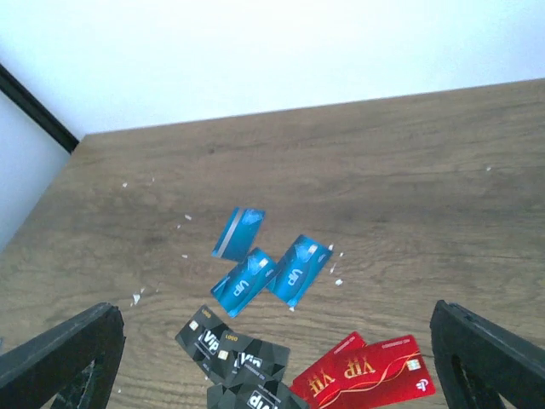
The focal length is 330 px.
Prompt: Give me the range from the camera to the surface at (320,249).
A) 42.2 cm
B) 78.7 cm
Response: A

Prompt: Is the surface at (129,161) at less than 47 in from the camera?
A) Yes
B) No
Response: A

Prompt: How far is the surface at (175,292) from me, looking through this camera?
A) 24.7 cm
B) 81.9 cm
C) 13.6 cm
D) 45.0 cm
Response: D

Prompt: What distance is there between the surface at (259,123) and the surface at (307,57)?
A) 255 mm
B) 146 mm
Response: B

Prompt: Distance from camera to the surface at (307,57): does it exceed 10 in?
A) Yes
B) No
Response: A

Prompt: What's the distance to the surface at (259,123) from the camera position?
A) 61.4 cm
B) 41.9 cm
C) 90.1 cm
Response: A

